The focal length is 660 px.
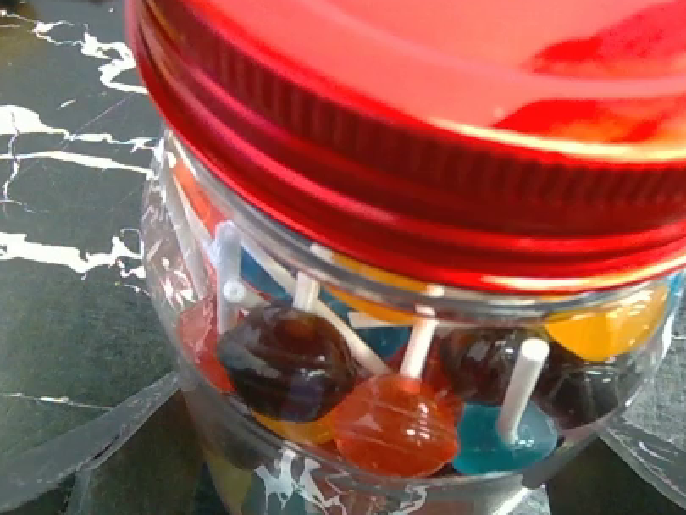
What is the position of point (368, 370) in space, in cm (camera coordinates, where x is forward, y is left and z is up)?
(7.2, -0.3, -1.2)

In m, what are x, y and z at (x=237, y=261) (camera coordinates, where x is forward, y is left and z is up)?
(0.074, 0.011, -0.001)

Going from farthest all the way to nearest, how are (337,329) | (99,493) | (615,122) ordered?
(99,493), (337,329), (615,122)

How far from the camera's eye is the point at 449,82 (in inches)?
1.86

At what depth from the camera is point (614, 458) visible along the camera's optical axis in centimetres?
9.6

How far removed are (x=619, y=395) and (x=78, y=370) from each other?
0.451 feet

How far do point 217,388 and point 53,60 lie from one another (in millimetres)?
191

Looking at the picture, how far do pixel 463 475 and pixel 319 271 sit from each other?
1.37 inches

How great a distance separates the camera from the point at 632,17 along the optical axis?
53 mm

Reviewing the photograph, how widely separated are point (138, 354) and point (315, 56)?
0.143 m

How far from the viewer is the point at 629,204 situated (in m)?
0.050

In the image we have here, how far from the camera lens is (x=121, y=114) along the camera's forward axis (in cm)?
22.4

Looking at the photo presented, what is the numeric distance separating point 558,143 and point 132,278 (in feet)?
0.526

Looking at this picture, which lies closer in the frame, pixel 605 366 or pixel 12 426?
pixel 605 366

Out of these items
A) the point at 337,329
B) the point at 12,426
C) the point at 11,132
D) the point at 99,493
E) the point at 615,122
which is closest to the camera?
the point at 615,122

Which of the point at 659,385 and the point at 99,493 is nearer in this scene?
the point at 99,493

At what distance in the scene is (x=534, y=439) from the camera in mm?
78

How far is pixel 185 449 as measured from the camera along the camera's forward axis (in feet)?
0.431

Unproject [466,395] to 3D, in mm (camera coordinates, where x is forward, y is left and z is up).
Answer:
(73, -14, -16)

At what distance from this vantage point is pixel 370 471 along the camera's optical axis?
3.18 inches

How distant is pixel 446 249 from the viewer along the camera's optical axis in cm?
5.5

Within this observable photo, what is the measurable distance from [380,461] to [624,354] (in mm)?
32

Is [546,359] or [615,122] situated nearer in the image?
[615,122]
